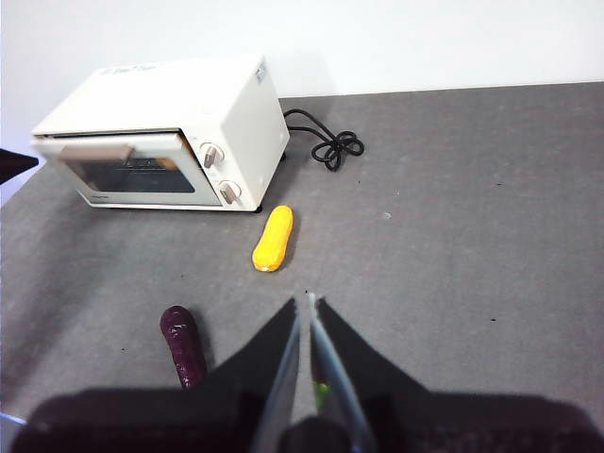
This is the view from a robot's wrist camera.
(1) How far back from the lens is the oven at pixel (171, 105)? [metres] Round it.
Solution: Roughly 0.65 m from the viewpoint.
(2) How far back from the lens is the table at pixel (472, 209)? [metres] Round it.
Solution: Roughly 0.65 m from the viewpoint.
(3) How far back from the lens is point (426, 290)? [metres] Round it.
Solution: Roughly 0.57 m from the viewpoint.
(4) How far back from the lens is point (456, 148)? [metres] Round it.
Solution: Roughly 0.75 m from the viewpoint.
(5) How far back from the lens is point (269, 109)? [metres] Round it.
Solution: Roughly 0.74 m from the viewpoint.
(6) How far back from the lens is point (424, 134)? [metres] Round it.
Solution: Roughly 0.80 m from the viewpoint.
